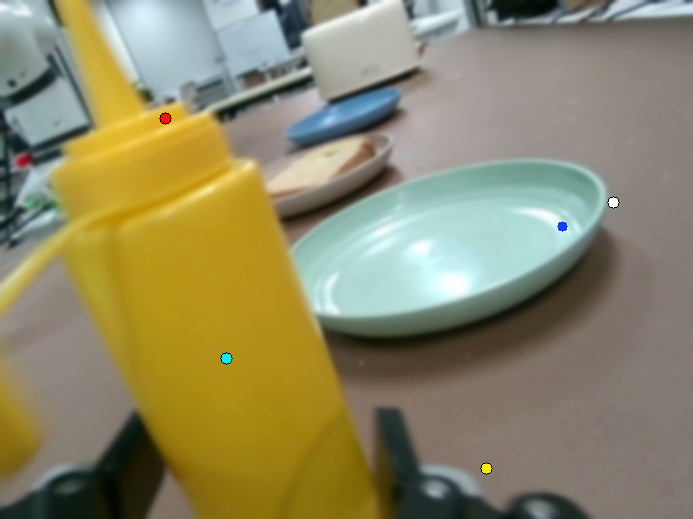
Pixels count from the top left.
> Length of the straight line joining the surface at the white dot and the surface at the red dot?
32.4 cm or so.
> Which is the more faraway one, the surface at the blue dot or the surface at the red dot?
It's the surface at the blue dot.
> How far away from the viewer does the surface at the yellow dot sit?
It's about 20.5 cm away.
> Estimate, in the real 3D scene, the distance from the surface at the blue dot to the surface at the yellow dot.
About 17.8 cm apart.
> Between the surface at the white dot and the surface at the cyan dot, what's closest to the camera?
The surface at the cyan dot, by the look of it.
